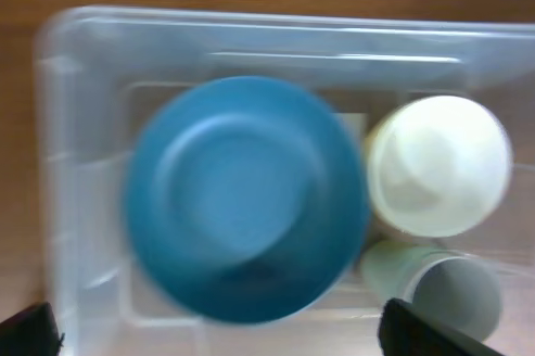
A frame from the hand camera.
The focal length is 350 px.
**Question:** Looking at the blue bowl at x=246, y=199, how wide is it? A rough figure will do.
**Answer:** 20 centimeters

**Question:** distance camera the blue bowl at x=246, y=199
A rough figure will do.
**Answer:** 33 centimeters

